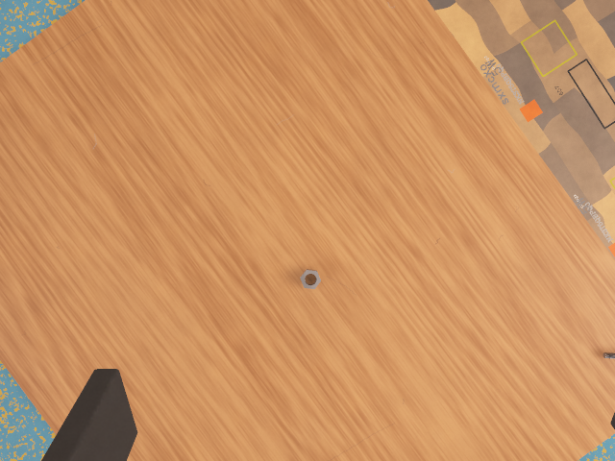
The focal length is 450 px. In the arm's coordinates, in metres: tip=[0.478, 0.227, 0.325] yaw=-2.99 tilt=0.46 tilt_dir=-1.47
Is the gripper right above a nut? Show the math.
Nut: pixel (313, 284)
Spot straight below the gripper: (324, 272)
Offset right in the image ≈ -0.008 m
Offset up in the image ≈ -0.007 m
Image right, in the arm's axes = (cos(yaw), sin(yaw)) = (cos(-2.99), sin(-2.99)) = (-0.989, -0.151)
Image up, in the arm's axes = (-sin(yaw), cos(yaw)) = (0.151, -0.989)
Move = offset right * image right + offset up * image up = -0.008 * (-0.989, -0.151) + (-0.007) * (0.151, -0.989) = (0.007, 0.008) m
Goal = tip + move = (0.478, 0.227) + (0.007, 0.008) = (0.485, 0.235) m
Distance to move = sqrt(0.007^2 + 0.008^2) = 0.011 m
Lined up (within 0.02 m)? 0.011 < 0.02, so yes
